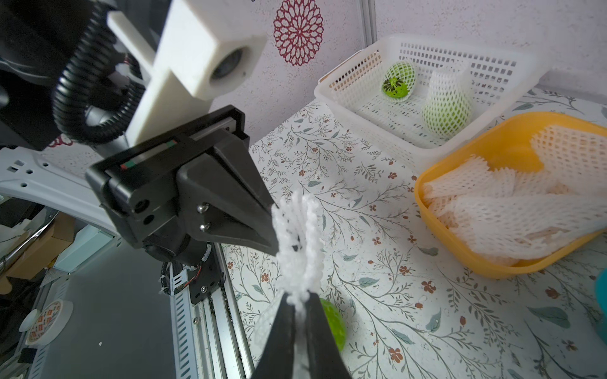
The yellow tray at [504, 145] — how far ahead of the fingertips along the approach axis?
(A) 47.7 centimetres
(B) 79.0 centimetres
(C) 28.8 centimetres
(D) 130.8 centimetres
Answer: C
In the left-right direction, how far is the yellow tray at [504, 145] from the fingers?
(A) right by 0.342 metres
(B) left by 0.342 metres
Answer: A
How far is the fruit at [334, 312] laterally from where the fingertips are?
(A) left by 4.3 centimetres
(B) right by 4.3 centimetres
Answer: B
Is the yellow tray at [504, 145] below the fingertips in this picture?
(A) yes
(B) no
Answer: B
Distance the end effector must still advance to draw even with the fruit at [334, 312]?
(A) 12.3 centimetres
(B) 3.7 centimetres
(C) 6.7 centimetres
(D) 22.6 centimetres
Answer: A
